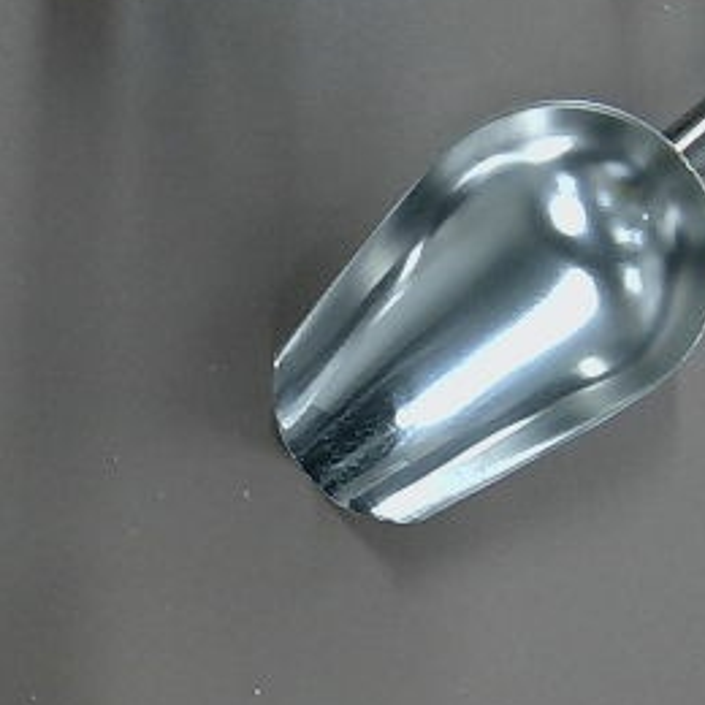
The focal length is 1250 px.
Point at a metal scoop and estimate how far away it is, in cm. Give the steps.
Pixel: (538, 280)
Opposite edges: (541, 104), (689, 350)
Apparent size = sqrt((689 - 541)^2 + (350 - 104)^2) = 287 px
True size ≈ 8.8 cm
Depth = focal length * true size / apparent size = 1250 * 8.8 / 287 = 38.3 cm
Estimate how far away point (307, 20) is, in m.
0.434
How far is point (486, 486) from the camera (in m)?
0.410
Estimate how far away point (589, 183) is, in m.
0.395
